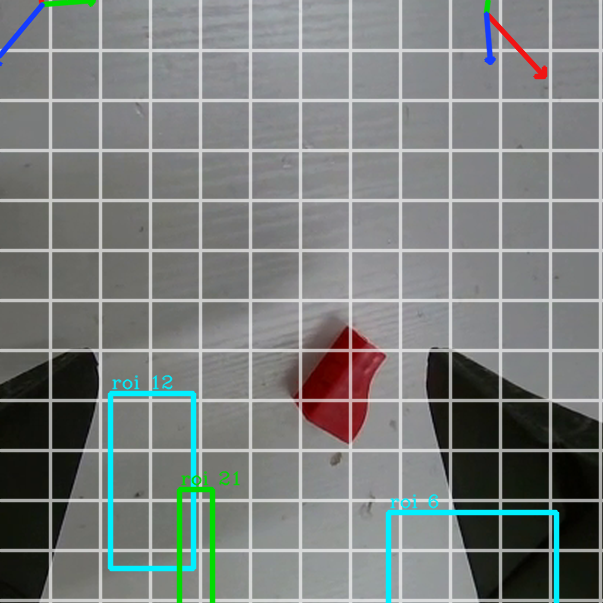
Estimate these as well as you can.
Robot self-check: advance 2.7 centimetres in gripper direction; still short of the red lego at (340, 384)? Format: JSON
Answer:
{"result": false}
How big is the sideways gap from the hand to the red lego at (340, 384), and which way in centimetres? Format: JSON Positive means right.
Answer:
{"right_cm": 2.5}
